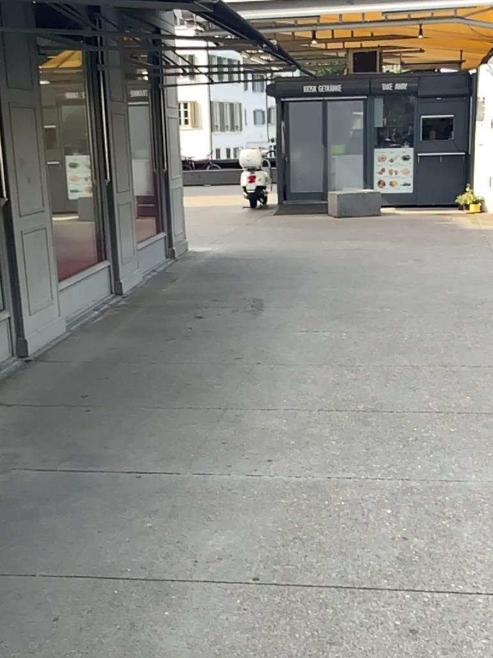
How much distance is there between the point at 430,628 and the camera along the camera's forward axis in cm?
302

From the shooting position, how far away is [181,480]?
14.5ft

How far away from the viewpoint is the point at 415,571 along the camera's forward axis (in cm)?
344

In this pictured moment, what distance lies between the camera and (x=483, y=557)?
354 cm

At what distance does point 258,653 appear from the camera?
2.91 meters

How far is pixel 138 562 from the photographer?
358 centimetres

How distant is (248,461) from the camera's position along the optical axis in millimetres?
4646

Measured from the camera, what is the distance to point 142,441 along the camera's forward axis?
196 inches
